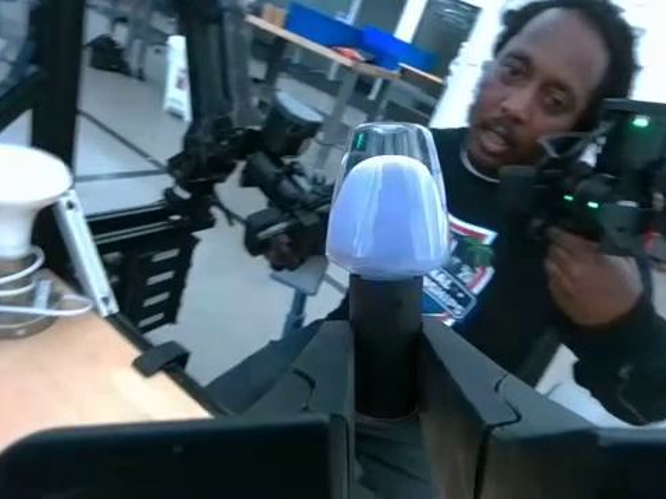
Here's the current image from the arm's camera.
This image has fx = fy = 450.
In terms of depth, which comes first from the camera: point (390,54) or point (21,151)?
point (21,151)

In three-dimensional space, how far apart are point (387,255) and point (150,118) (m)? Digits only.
4.18

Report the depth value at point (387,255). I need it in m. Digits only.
0.09

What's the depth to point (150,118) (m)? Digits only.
3.81

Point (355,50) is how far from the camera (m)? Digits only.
3.19

